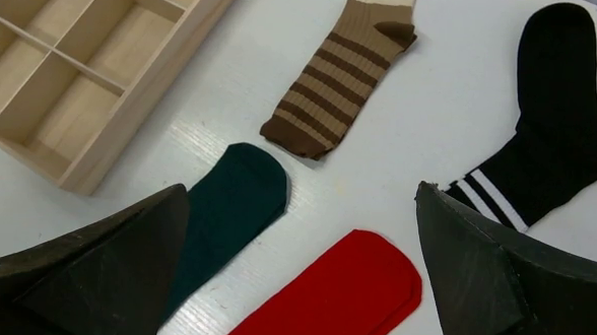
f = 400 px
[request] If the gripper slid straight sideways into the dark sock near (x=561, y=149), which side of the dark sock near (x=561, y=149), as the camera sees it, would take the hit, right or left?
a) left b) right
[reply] a) left
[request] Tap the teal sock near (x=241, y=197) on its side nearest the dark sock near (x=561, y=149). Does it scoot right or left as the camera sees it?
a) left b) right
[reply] a) left
